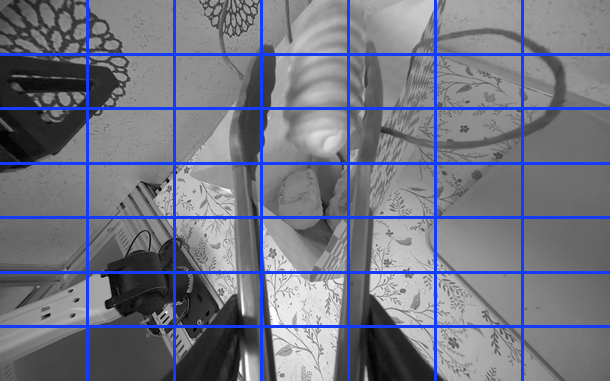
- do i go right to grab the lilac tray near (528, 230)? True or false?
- true
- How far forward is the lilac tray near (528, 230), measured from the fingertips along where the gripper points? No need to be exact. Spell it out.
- two hundred eleven millimetres
